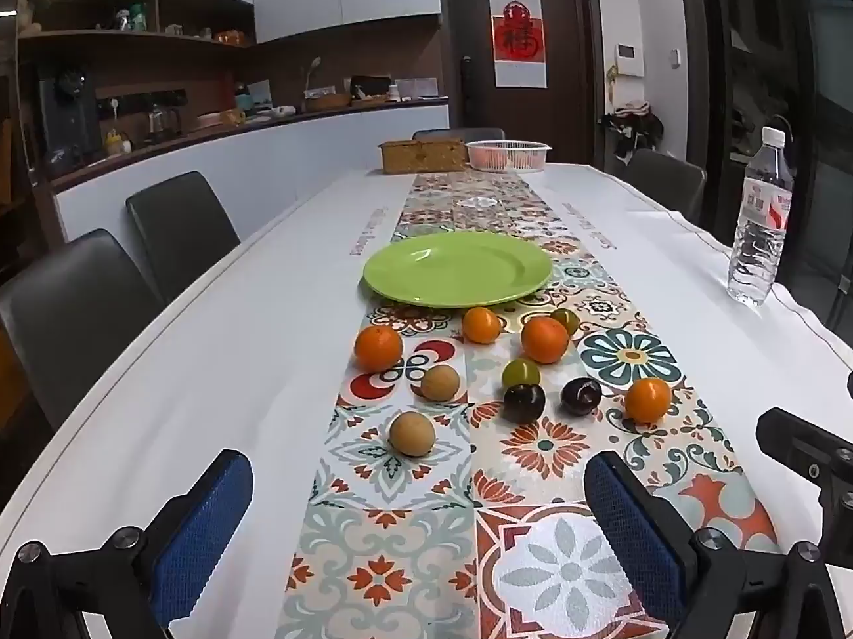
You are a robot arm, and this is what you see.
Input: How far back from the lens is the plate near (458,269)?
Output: 47.9 cm.
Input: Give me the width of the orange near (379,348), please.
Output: 3.9 cm.
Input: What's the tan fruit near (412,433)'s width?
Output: 2.9 cm.
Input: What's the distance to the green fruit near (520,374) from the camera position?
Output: 27.6 cm.
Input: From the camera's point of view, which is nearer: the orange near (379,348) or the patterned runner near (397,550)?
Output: The patterned runner.
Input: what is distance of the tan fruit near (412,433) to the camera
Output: 24.0 cm.
